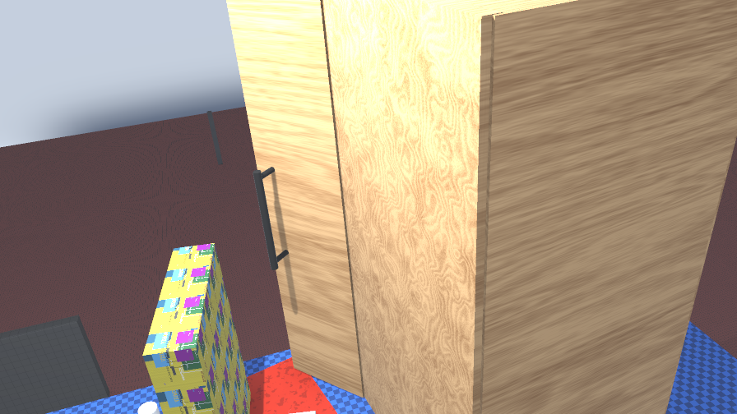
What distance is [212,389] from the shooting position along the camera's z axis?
0.684 m

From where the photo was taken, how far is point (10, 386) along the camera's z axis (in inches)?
81.39

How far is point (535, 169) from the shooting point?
462mm

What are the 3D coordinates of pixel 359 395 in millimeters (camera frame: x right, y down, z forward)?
(-15, 302, 933)

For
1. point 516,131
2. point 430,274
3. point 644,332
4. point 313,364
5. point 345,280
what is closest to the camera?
point 516,131

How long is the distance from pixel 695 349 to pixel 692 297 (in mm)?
392

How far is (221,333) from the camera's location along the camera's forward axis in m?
0.781

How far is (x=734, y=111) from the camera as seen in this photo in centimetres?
54.3

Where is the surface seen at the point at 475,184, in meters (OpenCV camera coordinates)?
(0.082, -0.017, 0.451)

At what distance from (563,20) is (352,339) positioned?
1.944ft

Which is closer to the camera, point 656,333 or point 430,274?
point 430,274

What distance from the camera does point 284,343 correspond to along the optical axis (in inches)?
95.57

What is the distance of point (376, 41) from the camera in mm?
541

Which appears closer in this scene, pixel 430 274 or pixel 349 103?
pixel 430 274

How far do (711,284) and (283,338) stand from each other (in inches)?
73.99

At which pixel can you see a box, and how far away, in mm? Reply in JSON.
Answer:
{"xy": [196, 339], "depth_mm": 641}

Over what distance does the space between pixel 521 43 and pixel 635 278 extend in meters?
0.309

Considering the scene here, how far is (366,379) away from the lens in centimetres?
89.7
